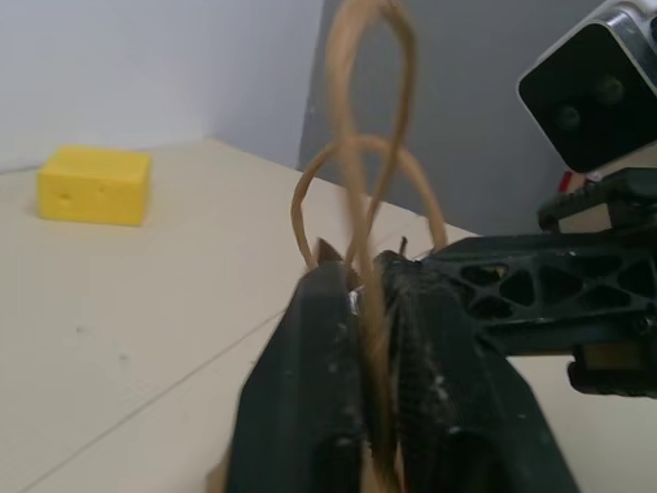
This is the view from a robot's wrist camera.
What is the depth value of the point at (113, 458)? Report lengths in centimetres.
The depth is 27.7 centimetres.
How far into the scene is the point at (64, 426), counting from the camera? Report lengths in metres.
The depth is 0.290 metres.
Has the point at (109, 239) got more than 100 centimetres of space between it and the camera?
Nope.
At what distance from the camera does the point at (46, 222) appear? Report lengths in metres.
Depth: 0.498 metres.
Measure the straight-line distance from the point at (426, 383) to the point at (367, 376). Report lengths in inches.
They're about 0.4 inches apart.
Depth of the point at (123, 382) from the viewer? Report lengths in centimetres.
32.8 centimetres or so.
